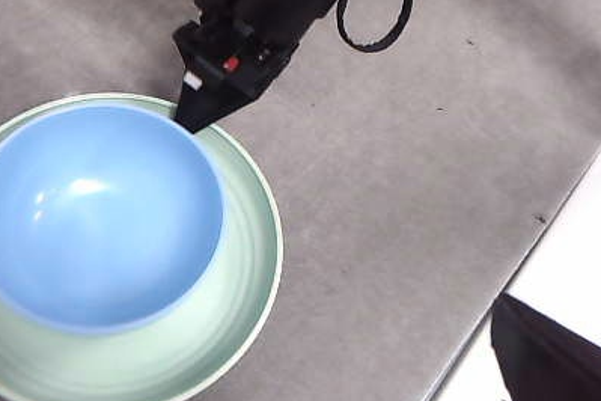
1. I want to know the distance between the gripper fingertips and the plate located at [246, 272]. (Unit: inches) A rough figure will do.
11 in
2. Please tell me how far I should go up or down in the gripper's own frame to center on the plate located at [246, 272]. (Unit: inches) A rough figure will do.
5 in down
